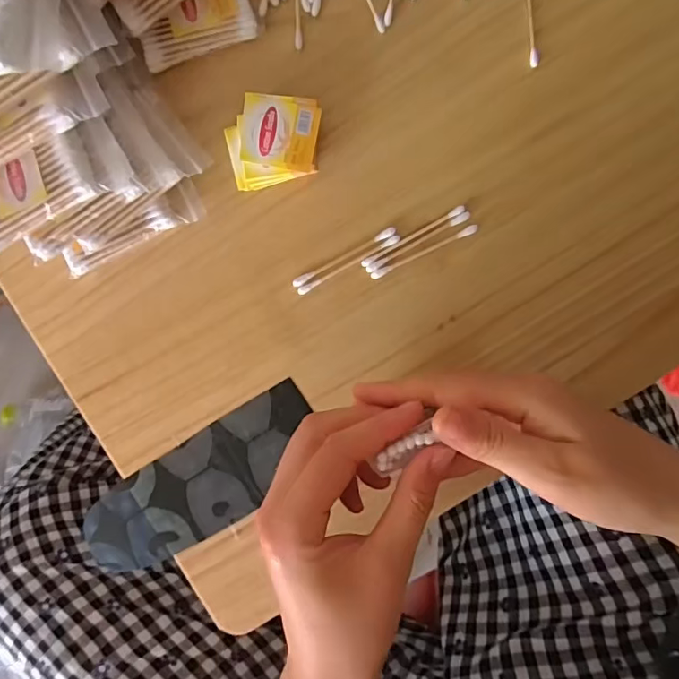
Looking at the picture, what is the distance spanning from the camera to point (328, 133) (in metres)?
0.314

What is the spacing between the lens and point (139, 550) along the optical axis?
13.61 inches

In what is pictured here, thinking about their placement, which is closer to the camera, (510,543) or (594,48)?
(594,48)

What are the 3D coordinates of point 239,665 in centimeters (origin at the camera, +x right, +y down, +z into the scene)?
(-7.0, 22.3, 36.8)

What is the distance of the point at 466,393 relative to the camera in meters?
0.240

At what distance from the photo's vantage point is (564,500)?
21.9 cm

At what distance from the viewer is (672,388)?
0.861 metres

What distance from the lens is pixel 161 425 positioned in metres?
0.334

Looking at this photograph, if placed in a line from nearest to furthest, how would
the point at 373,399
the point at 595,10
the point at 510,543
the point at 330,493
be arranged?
the point at 330,493 < the point at 373,399 < the point at 595,10 < the point at 510,543

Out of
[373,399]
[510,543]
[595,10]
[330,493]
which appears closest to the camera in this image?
[330,493]

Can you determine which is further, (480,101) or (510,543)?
(510,543)

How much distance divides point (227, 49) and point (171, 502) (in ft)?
0.960

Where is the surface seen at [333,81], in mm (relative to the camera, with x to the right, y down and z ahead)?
(-4, -162, 309)

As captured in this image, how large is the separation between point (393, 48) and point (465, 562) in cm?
36.8

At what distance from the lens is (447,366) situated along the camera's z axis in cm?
32.4

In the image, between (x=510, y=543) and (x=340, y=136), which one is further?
(x=510, y=543)

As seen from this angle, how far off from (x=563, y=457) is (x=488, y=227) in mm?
154

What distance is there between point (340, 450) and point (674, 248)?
0.251 m

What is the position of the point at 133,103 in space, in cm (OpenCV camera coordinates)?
(-12.3, -14.1, 29.2)

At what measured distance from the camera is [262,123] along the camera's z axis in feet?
0.959

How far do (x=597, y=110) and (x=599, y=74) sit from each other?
0.022 m

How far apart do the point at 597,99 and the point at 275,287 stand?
23.2cm

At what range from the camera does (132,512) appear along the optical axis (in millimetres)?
340
